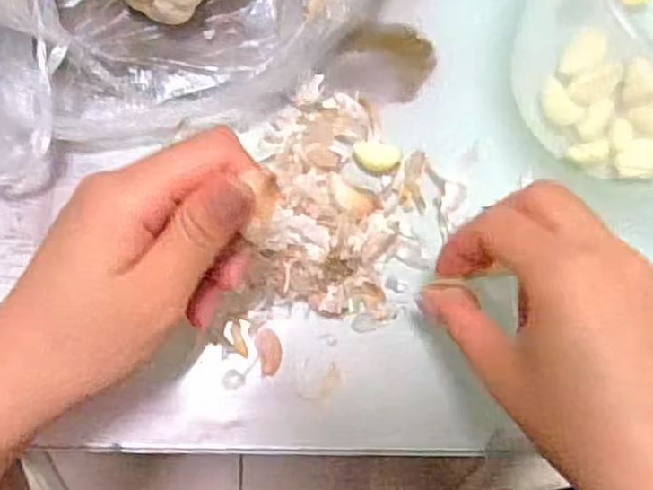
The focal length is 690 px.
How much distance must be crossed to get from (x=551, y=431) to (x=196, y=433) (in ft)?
0.512

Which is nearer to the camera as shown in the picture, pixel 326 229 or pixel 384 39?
pixel 326 229

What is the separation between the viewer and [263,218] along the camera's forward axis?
228 mm

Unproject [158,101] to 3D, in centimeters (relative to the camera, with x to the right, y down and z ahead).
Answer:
(-8.5, -7.2, 34.3)

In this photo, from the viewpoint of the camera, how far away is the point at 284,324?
0.326 m

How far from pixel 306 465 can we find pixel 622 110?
0.538m

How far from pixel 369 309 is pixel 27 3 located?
21.6 centimetres

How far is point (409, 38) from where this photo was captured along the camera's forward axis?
36.6cm

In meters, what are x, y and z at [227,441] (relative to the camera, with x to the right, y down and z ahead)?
(-0.046, 0.091, 0.322)

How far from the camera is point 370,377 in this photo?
1.094 ft

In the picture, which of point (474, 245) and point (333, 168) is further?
point (333, 168)

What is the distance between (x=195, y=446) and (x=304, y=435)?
0.167 ft

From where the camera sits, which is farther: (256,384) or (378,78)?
(378,78)

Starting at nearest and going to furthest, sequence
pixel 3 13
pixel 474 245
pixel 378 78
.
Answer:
pixel 474 245
pixel 3 13
pixel 378 78

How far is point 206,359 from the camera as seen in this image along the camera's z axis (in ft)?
1.064

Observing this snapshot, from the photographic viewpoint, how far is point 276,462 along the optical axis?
763 millimetres

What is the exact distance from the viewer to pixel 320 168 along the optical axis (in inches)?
13.41

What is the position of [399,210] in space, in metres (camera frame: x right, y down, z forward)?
(0.036, -0.017, 0.350)

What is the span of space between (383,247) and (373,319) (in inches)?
1.36

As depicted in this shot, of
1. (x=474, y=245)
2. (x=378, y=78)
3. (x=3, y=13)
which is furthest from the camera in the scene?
(x=378, y=78)

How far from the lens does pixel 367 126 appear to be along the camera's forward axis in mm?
353

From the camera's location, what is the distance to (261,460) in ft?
2.494

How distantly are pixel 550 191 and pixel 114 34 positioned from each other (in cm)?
22.6
